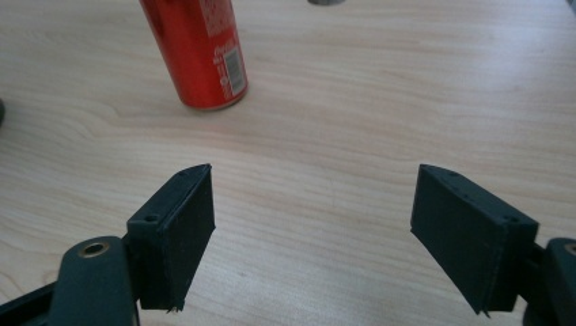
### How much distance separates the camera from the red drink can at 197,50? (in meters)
0.192 m

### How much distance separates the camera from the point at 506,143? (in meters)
0.185 m

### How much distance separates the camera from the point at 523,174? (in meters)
0.169 m

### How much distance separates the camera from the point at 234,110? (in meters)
0.229 m

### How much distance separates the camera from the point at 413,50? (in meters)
0.265 m

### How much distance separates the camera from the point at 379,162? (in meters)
0.184 m

